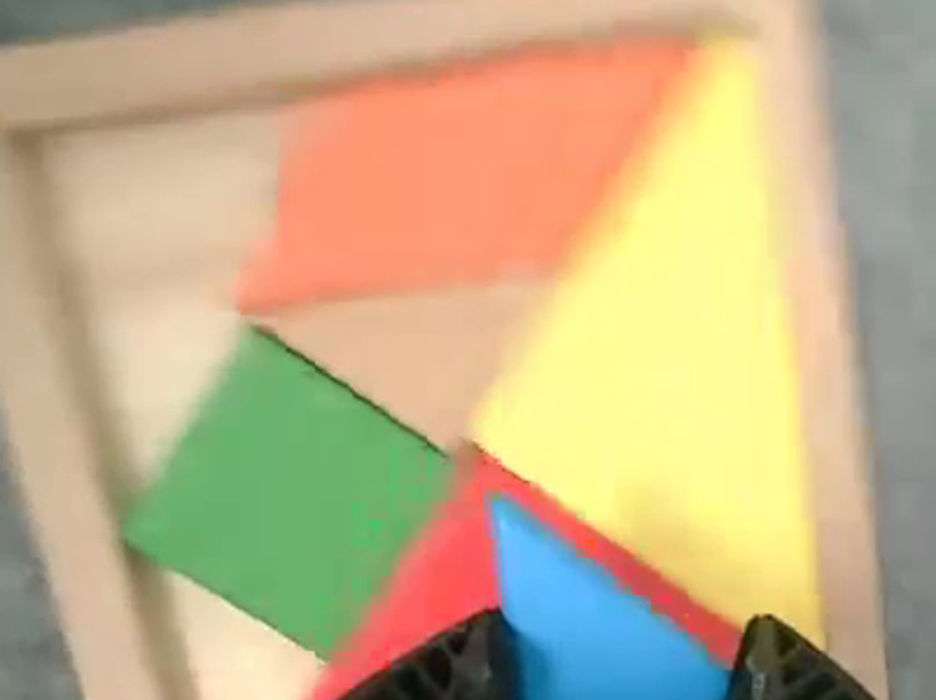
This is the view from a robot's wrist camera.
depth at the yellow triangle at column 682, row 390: 6.2 inches
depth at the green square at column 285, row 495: 6.0 inches
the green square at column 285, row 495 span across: 1.4 inches
